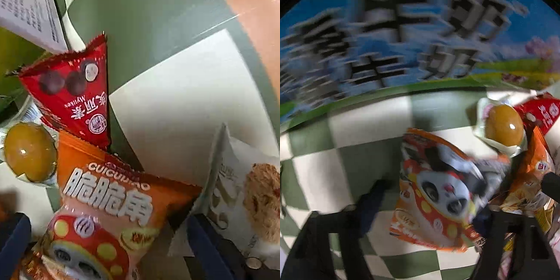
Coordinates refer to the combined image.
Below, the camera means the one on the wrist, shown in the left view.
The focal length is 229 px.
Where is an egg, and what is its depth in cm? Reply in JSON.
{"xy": [31, 153], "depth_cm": 14.4}
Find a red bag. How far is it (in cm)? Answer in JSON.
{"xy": [77, 96], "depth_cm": 11.2}
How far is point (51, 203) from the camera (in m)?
0.155
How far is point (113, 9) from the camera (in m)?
0.110
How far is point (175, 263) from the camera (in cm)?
12.0
